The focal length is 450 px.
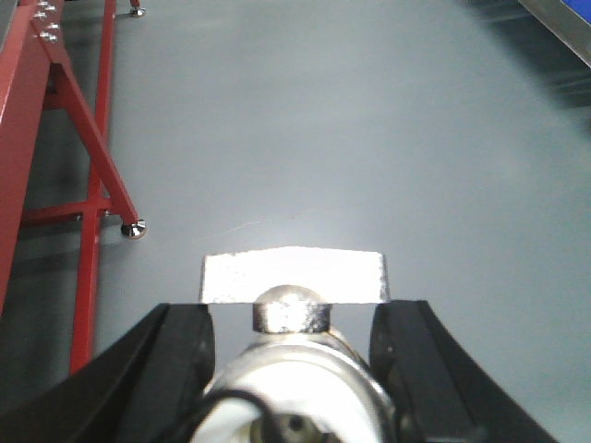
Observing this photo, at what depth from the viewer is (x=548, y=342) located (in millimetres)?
1231

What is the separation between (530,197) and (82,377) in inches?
65.26

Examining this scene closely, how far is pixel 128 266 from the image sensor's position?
134.7cm

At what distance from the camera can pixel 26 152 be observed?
68.0 cm

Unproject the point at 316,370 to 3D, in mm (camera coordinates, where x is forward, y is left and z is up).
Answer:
(112, -8, -42)

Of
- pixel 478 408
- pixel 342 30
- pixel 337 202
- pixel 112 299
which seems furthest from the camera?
pixel 342 30

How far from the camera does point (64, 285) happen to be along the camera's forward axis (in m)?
1.31

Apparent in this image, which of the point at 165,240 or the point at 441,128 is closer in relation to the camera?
the point at 165,240

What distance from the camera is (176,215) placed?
145.4cm

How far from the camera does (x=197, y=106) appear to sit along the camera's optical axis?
1.75 meters

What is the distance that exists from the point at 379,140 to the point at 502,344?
783 millimetres

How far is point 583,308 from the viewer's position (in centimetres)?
128.7

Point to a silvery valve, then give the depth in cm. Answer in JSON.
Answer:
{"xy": [294, 374], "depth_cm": 11.1}

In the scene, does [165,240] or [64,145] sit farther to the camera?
[64,145]

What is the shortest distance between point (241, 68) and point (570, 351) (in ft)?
4.89

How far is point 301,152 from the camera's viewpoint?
63.94 inches

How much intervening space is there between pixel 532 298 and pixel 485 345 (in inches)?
8.55

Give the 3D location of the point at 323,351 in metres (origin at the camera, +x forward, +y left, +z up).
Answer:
(0.119, -0.010, -0.039)
